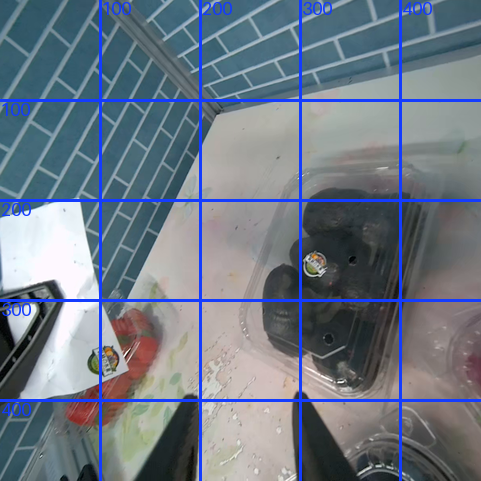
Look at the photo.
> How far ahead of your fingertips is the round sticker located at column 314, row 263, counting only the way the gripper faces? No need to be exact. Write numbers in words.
Sixteen centimetres
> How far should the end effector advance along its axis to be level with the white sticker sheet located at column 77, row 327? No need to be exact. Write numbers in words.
Six centimetres
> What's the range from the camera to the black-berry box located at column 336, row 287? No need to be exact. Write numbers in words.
Twenty-three centimetres
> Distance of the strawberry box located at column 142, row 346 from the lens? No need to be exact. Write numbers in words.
Forty-six centimetres
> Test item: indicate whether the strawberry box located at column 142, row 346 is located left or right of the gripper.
Left
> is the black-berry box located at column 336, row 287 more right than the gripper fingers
Yep
